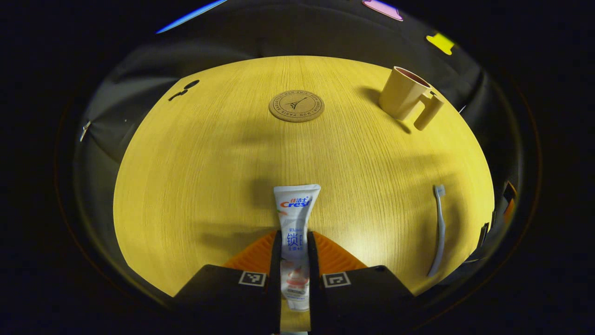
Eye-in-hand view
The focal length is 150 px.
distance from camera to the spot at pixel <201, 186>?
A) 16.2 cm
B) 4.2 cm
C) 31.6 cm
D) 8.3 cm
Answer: A
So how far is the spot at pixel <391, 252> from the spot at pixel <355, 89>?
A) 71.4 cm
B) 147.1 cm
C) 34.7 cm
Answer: C
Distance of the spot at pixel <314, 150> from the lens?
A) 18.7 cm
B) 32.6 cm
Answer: A
